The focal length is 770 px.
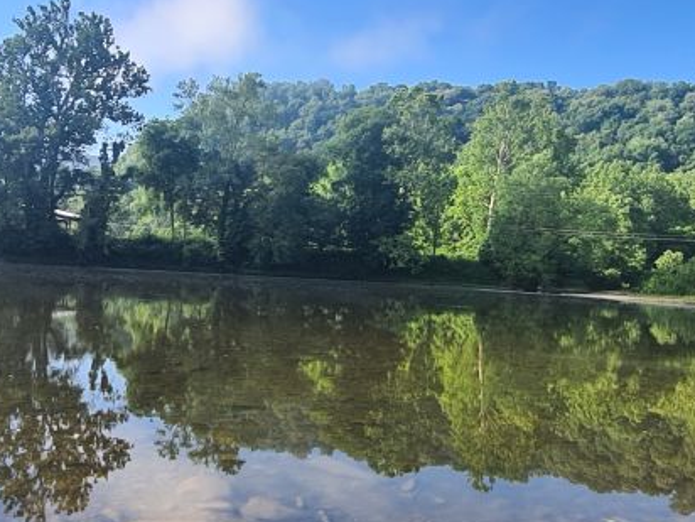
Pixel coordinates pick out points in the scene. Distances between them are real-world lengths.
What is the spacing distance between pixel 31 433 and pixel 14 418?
28.2 inches

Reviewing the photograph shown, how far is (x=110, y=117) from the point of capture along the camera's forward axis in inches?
2176

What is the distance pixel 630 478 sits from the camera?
8.60 metres

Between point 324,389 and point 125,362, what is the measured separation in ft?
12.5

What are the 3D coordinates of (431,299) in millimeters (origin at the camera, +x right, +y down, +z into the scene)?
(4289, 2065, 41227)

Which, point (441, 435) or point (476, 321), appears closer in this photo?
point (441, 435)

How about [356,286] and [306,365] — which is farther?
[356,286]

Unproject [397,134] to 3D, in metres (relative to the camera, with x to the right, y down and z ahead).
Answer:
(3.57, -9.44, 58.80)

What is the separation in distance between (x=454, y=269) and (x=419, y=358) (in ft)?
138

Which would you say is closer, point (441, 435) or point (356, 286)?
point (441, 435)

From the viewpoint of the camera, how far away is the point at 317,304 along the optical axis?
31.4 meters

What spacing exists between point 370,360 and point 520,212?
138ft

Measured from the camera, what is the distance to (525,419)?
11.1m

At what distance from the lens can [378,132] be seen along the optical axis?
5847 cm

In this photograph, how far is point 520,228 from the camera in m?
56.0

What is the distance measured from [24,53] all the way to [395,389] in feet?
164

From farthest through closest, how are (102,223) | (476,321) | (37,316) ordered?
(102,223) > (476,321) > (37,316)

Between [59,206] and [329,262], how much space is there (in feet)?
66.9

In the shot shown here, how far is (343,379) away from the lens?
13.2 metres

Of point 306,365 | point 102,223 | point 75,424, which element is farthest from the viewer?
point 102,223

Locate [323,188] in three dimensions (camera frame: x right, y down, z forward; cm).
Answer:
(-204, -572, 6119)

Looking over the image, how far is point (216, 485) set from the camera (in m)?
6.93

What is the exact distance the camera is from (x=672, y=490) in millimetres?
8226
